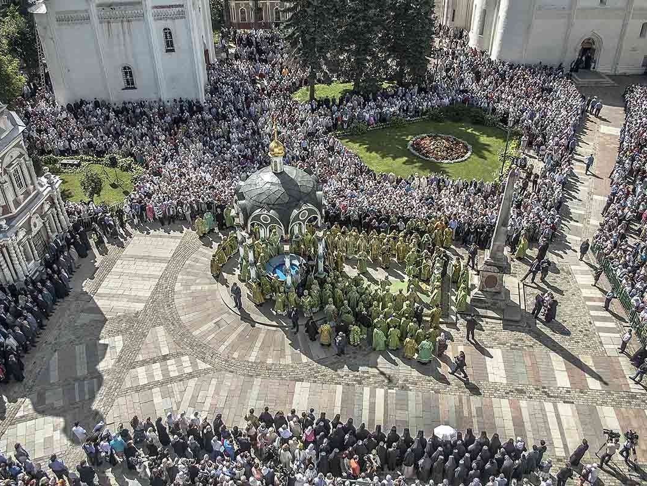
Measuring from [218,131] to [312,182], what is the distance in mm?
14565

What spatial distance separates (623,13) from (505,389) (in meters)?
37.3

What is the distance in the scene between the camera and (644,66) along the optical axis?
46689 millimetres

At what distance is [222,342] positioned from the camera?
2186cm

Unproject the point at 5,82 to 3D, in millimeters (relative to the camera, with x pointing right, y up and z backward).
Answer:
(-18174, 9164, -32740)

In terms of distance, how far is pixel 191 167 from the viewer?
103 feet

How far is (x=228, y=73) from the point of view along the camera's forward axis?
43565 millimetres

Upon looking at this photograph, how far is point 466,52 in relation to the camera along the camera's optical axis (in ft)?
155

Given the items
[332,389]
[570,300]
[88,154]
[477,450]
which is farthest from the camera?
[88,154]

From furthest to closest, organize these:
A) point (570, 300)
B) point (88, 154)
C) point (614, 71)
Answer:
1. point (614, 71)
2. point (88, 154)
3. point (570, 300)

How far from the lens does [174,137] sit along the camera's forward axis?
115 ft

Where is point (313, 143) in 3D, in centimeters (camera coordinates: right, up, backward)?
(-59, 584, -3396)

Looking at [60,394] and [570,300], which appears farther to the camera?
[570,300]

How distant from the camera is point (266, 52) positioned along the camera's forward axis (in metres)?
47.4

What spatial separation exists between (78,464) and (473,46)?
45122mm

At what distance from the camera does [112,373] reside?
2069cm

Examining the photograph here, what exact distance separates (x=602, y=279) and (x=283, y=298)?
13.7 metres

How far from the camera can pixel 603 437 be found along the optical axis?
714 inches

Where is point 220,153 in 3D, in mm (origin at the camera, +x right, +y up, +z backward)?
(-5905, 5100, -32993)

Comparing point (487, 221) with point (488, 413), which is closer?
point (488, 413)

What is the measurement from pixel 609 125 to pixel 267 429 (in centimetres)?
3254

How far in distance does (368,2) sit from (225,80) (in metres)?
11.8

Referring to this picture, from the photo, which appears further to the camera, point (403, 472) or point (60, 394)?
point (60, 394)
